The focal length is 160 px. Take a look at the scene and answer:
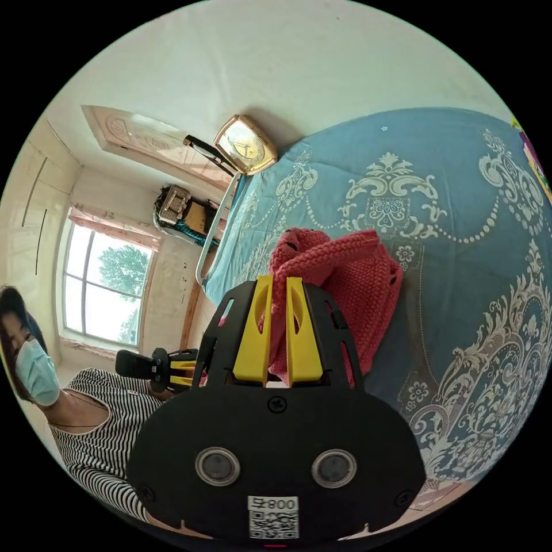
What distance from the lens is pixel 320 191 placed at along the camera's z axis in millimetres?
480

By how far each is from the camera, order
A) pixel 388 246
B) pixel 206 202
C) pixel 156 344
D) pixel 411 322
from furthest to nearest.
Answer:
pixel 156 344
pixel 206 202
pixel 388 246
pixel 411 322

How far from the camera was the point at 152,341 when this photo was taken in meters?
2.737

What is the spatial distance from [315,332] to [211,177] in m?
2.068

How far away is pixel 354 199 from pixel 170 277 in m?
3.254

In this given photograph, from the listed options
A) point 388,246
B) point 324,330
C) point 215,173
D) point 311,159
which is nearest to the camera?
point 324,330

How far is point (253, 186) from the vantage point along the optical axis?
2.975 feet

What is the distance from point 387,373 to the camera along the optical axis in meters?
0.229

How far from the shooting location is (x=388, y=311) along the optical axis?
242 mm

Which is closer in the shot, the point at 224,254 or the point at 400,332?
the point at 400,332

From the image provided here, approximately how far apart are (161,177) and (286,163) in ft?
6.464

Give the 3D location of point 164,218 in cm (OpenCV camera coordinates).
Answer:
(-154.1, -85.2, 177.8)

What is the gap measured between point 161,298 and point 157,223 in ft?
5.010

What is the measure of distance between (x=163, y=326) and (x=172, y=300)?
640 mm

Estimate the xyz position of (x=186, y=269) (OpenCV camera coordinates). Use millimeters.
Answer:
(-1801, -216, 2852)

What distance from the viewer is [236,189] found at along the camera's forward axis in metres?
1.022

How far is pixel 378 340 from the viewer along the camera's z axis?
24.3cm

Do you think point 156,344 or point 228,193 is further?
point 156,344

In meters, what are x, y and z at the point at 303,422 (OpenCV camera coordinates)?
(0.008, 0.045, 0.039)

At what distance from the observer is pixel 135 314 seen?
2.553 m

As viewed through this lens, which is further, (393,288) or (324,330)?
(393,288)

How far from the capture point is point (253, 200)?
33.60 inches

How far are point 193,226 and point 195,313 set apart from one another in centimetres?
179.9
